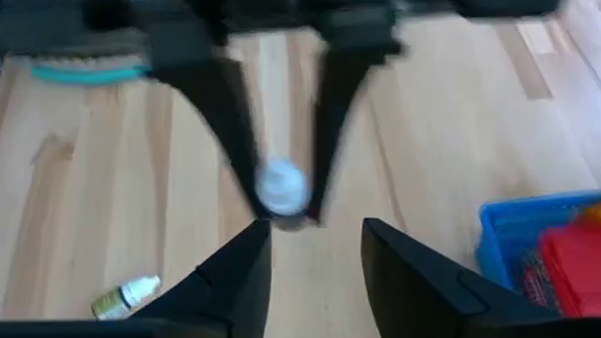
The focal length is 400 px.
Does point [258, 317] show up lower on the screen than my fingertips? yes
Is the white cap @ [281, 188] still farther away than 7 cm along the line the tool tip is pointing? no
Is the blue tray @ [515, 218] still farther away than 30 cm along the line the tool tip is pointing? no
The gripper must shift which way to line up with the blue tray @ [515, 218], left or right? right
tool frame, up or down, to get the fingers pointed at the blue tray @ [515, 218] down
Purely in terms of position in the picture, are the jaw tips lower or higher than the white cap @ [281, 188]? lower
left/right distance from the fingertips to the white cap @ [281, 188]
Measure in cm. 1.3 left
